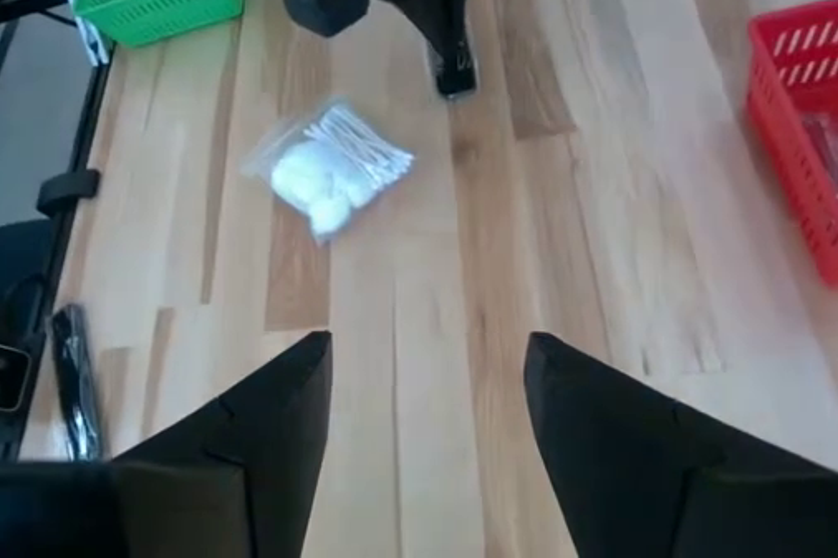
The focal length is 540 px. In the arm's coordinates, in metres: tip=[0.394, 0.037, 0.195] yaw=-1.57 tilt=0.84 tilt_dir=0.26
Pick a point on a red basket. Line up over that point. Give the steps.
Red basket: pixel (828, 70)
Spot straight below the gripper: (502, 456)
Offset right in the image: about 0.205 m
Offset up in the image: about 0.203 m
Image right, in the arm's axes = (cos(yaw), sin(yaw)) = (cos(-1.57), sin(-1.57)) = (0.001, -1.000)
Image up, in the arm's axes = (-sin(yaw), cos(yaw)) = (1.000, 0.001)
Move = offset right * image right + offset up * image up = 0.205 * (0.001, -1.000) + 0.203 * (1.000, 0.001) = (0.203, -0.205) m
New position = tip + move = (0.394, 0.037) + (0.203, -0.205) = (0.597, -0.168) m
Distance to move = sqrt(0.203^2 + (-0.205)^2) = 0.289 m
Already lined up (within 0.02 m)? 0.289 >= 0.02, so no
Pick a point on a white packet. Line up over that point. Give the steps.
White packet: pixel (323, 159)
Spot straight below the gripper: (502, 456)
Offset right in the image: about -0.101 m
Offset up in the image: about 0.193 m
Image right, in the arm's axes = (cos(yaw), sin(yaw)) = (cos(-1.57), sin(-1.57)) = (0.001, -1.000)
Image up, in the arm's axes = (-sin(yaw), cos(yaw)) = (1.000, 0.001)
Move = offset right * image right + offset up * image up = -0.101 * (0.001, -1.000) + 0.193 * (1.000, 0.001) = (0.193, 0.101) m
New position = tip + move = (0.394, 0.037) + (0.193, 0.101) = (0.587, 0.138) m
Distance to move = sqrt(0.193^2 + 0.101^2) = 0.218 m
Already lined up (within 0.02 m)? 0.218 >= 0.02, so no
